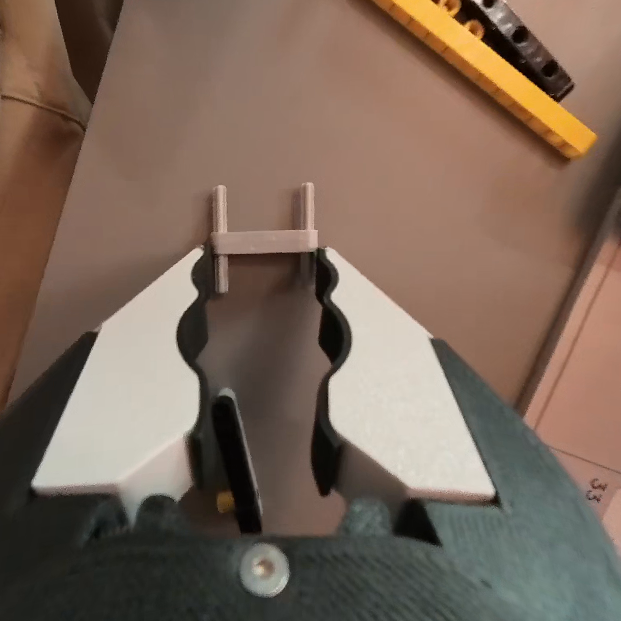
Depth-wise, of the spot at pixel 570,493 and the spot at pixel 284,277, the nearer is the spot at pixel 570,493.
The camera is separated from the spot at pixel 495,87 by 149 millimetres.
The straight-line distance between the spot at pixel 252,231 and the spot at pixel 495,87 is 100 millimetres.
